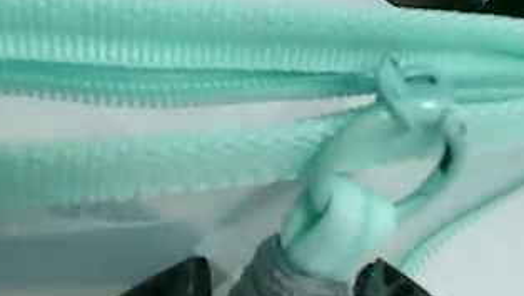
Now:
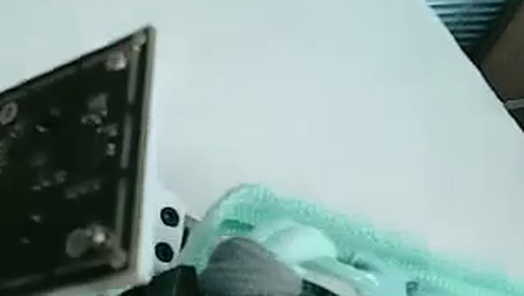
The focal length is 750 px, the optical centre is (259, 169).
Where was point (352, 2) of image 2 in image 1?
out of view
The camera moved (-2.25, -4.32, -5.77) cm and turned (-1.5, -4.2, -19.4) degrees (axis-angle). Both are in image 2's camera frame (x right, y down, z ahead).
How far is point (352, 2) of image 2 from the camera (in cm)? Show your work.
Same point in image 1: out of view, so can't triangulate
Depth by eye: about 60.9 cm
